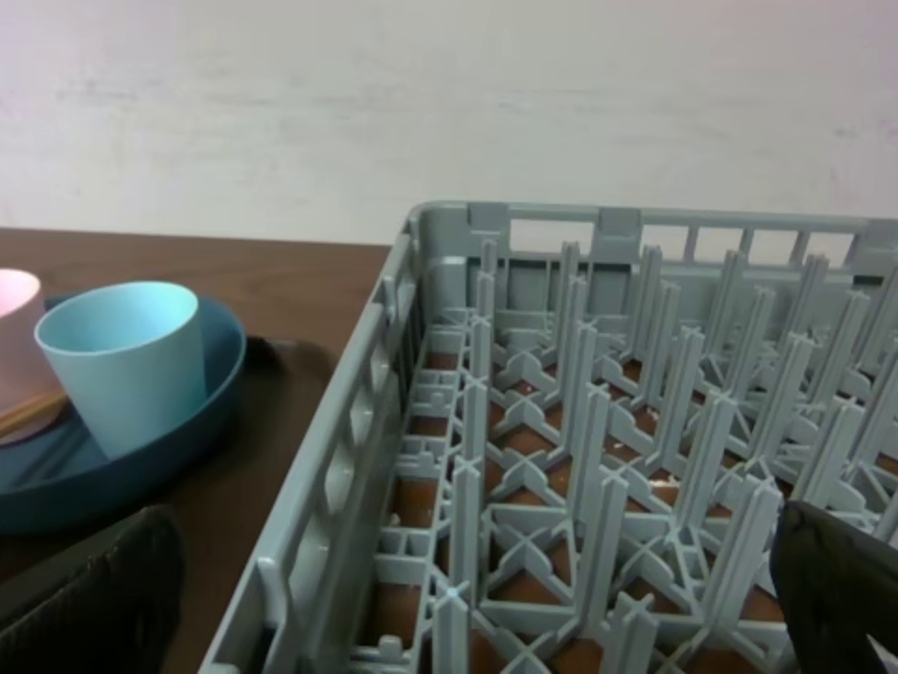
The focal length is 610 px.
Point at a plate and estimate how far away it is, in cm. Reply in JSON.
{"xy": [43, 483], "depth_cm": 26.8}
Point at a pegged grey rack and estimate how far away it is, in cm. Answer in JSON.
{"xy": [622, 427], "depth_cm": 36.2}
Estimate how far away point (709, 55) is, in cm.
50.2
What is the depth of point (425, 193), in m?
0.59
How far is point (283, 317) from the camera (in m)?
0.49
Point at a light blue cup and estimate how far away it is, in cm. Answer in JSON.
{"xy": [105, 328], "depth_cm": 33.1}
